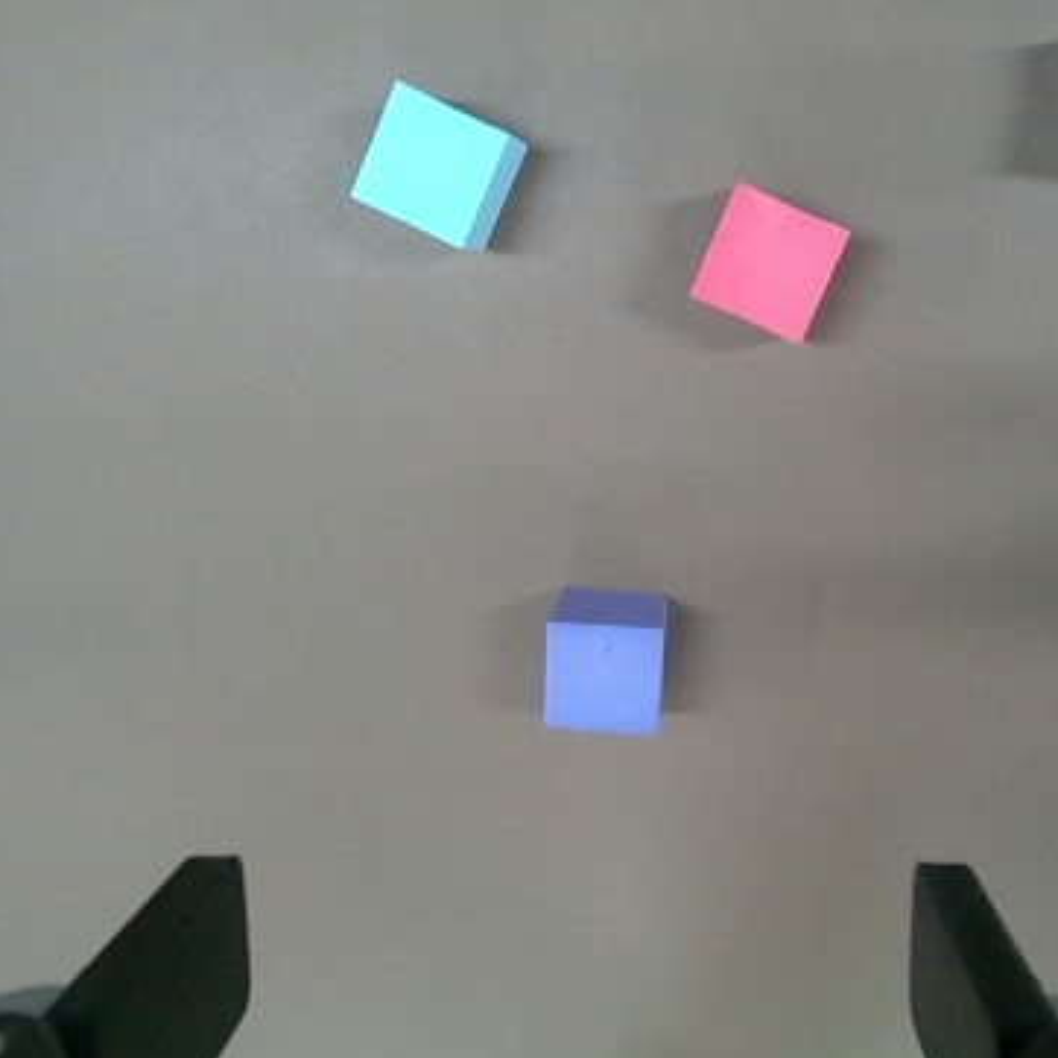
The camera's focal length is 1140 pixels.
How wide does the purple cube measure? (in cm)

about 6.2 cm

